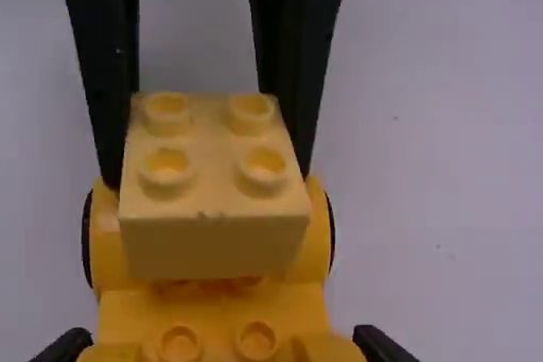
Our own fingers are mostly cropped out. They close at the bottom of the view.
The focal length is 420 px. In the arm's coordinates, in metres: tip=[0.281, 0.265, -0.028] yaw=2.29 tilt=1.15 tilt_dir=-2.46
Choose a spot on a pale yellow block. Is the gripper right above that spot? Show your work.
Pale yellow block: at (213, 241)
Spot straight below the gripper: (226, 350)
Error right in the image ≈ -0.005 m
Error up in the image ≈ 0.007 m
Image right, in the arm's axes = (cos(yaw), sin(yaw)) = (cos(2.29), sin(2.29)) = (-0.659, 0.752)
Image up, in the arm's axes = (-sin(yaw), cos(yaw)) = (-0.752, -0.659)
Move = error right × image right + error up × image up = -0.005 × (-0.659, 0.752) + 0.007 × (-0.752, -0.659) = (-0.002, -0.008) m
Target = tip + move = (0.281, 0.265) + (-0.002, -0.008) = (0.279, 0.257) m
Length of the move = √((-0.002)² + (-0.008)²) = 0.008 m
Lined up (within 0.02 m)? 0.008 < 0.02, so yes
